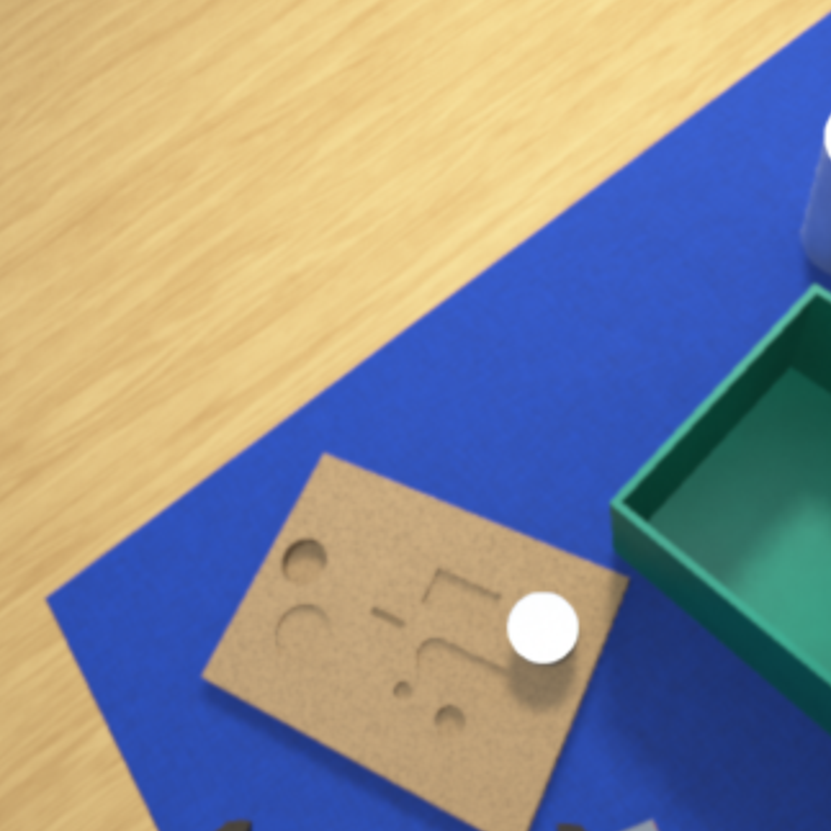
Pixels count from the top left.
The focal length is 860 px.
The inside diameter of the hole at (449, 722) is 1.8 cm.
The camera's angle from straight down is 28 degrees.
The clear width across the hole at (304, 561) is 3.0 cm.
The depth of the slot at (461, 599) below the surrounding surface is 0.3 cm.
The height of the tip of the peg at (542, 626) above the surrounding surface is 2.1 cm.
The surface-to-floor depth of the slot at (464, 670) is 0.3 cm.
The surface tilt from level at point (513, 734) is 0 degrees.
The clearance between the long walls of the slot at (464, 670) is 2.1 cm.
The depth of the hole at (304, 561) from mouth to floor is 0.9 cm.
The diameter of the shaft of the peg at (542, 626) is 3.7 cm.
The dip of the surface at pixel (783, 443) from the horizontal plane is 0 degrees.
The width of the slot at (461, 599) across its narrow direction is 2.3 cm.
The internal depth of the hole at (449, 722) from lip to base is 0.6 cm.
